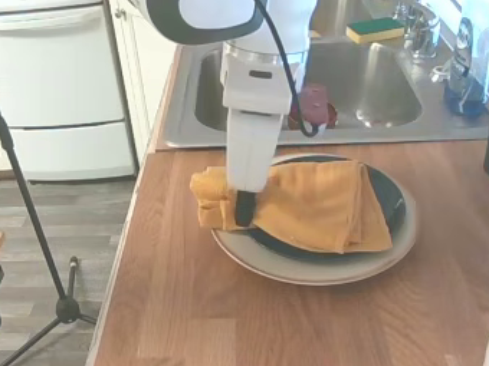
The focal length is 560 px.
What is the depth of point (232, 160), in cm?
52.3
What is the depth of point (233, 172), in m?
0.528
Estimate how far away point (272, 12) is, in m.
0.511
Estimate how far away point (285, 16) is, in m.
0.515
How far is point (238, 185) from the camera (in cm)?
53.4
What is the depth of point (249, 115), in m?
0.519
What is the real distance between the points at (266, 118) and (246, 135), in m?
0.025
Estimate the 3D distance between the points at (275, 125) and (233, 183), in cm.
6.9
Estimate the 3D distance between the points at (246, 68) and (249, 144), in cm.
7.6
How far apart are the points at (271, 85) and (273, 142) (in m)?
0.054
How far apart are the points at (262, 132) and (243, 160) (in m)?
0.031
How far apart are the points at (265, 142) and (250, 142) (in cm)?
1.3
